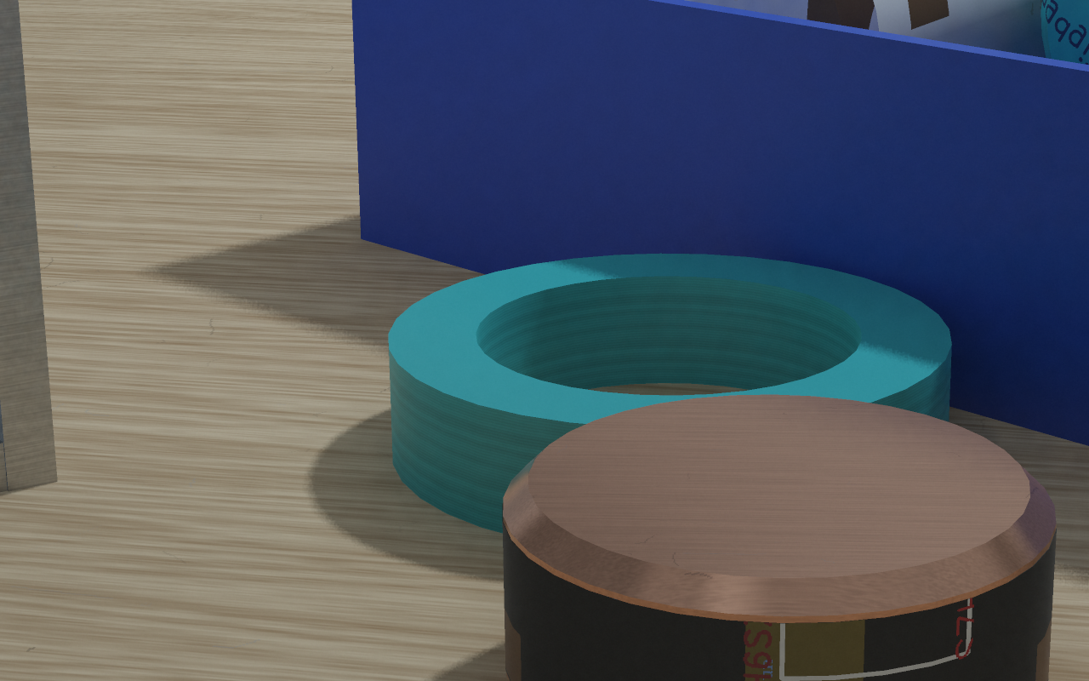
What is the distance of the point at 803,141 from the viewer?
523mm

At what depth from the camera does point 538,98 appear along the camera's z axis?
57.9 centimetres

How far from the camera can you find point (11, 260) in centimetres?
46.1

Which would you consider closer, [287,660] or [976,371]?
[287,660]

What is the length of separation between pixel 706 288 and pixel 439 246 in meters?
0.116

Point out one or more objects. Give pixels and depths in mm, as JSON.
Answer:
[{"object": "can", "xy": [777, 548], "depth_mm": 352}]

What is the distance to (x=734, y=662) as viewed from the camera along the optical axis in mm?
342

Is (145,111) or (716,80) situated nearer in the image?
(716,80)

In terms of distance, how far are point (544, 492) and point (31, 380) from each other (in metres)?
0.138

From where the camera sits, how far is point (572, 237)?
0.582 metres

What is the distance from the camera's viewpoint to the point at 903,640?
34.3 centimetres

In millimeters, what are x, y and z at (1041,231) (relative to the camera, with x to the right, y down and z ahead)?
(98, -22, 484)

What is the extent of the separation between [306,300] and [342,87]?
0.791 ft

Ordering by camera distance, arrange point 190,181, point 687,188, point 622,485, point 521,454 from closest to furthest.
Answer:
point 622,485
point 521,454
point 687,188
point 190,181

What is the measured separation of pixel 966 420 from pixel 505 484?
11.0cm

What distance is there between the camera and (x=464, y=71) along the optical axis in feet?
1.954

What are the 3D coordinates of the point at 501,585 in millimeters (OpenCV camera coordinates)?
(-7, 43, 427)

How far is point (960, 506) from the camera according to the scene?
14.40 inches
